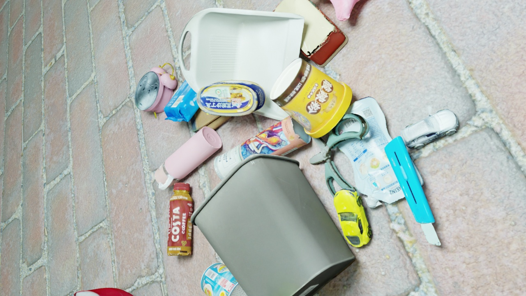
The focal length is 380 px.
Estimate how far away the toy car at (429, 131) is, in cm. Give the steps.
Opposite edges: (404, 142), (457, 117)
Actual size across the view ~ 9.6 cm
Size in the image = sqrt((457 - 404)**2 + (142 - 117)**2) = 59 px
Depth = focal length * actual size / size in the image = 380 * 9.6 / 59 = 61.8 cm
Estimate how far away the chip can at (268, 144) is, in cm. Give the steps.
Opposite edges: (215, 172), (302, 127)
Actual size across the view ~ 21.0 cm
Size in the image = sqrt((302 - 215)**2 + (172 - 127)**2) = 98 px
Depth = focal length * actual size / size in the image = 380 * 21.0 / 98 = 81.4 cm
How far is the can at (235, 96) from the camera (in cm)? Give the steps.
Opposite edges: (196, 97), (265, 97)
Actual size across the view ~ 15.0 cm
Size in the image = 265 - 196 = 69 px
Depth = focal length * actual size / size in the image = 380 * 15.0 / 69 = 82.6 cm
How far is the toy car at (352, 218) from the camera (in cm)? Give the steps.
Opposite edges: (342, 189), (361, 246)
Actual size across the view ~ 10.5 cm
Size in the image = sqrt((361 - 342)**2 + (246 - 189)**2) = 60 px
Depth = focal length * actual size / size in the image = 380 * 10.5 / 60 = 66.5 cm
